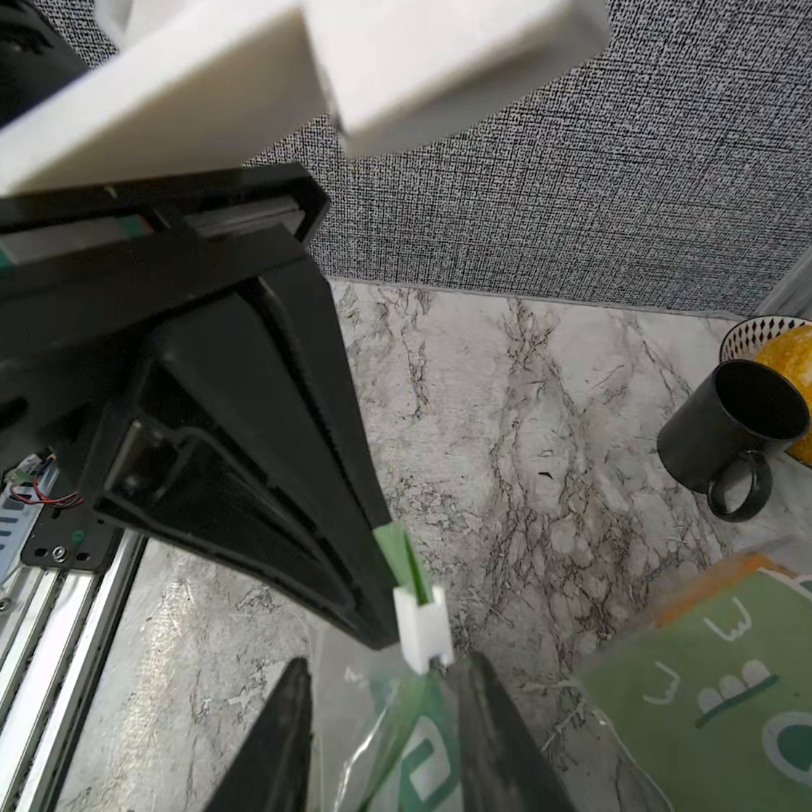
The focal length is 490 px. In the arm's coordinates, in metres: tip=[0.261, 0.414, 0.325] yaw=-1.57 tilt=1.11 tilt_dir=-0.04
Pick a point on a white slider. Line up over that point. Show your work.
White slider: at (422, 619)
Where the gripper would land: (351, 768)
Offset right in the image ≈ 0.006 m
Offset up in the image ≈ 0.010 m
Image right, in the arm's axes = (cos(yaw), sin(yaw)) = (cos(-1.57), sin(-1.57)) = (0.001, -1.000)
Image up, in the arm's axes = (-sin(yaw), cos(yaw)) = (1.000, 0.001)
Move = offset right × image right + offset up × image up = 0.006 × (0.001, -1.000) + 0.010 × (1.000, 0.001) = (0.010, -0.006) m
New position = tip + move = (0.261, 0.414) + (0.010, -0.006) = (0.271, 0.408) m
Distance to move = √(0.010² + (-0.006)²) = 0.012 m
Lined up before the move (within 0.02 m)? 0.012 < 0.02, so yes
